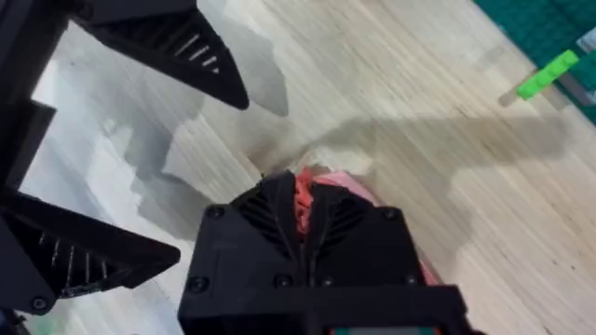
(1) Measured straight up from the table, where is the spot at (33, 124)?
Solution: 12cm
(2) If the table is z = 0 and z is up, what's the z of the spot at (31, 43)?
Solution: 14cm
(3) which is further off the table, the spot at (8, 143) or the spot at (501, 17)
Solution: The spot at (8, 143)
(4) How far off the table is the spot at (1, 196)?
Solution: 13cm
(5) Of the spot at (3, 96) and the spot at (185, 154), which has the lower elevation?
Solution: The spot at (185, 154)
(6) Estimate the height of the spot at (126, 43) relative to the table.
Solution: 12cm
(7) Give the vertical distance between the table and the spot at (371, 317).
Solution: 19cm
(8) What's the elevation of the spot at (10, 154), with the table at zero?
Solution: 12cm
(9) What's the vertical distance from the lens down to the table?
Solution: 27cm
